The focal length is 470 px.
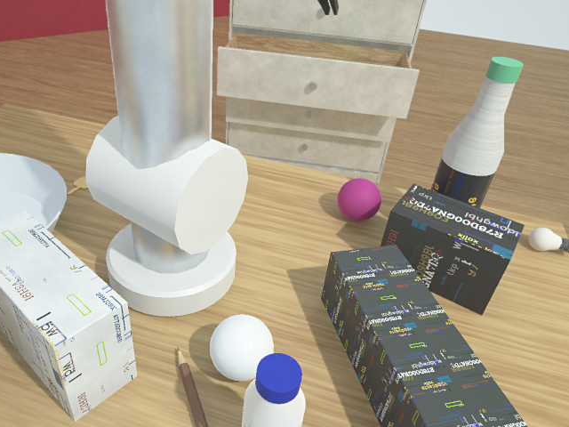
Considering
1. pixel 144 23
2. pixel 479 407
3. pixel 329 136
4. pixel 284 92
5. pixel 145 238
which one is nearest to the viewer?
pixel 144 23

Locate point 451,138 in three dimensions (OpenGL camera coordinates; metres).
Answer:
(0.186, 0.084, -0.542)

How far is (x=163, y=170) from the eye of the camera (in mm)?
395

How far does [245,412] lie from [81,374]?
5.25 inches

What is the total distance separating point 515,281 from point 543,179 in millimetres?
2024

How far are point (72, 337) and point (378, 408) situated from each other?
0.254 metres

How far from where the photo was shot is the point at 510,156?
2.505 m

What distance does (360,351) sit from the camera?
42.9 cm

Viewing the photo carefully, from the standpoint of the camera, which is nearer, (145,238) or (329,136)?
(145,238)

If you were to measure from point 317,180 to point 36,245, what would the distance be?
0.421 m

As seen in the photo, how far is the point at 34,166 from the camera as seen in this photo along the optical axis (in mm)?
598

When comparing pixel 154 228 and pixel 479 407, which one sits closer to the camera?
pixel 479 407

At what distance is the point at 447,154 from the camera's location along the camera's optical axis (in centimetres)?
54.5

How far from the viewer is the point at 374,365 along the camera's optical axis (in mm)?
404

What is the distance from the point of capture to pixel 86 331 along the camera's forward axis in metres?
0.337

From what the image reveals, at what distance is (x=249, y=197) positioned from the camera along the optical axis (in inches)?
25.89

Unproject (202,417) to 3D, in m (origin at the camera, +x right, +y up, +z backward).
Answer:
(-0.067, -0.166, -0.381)
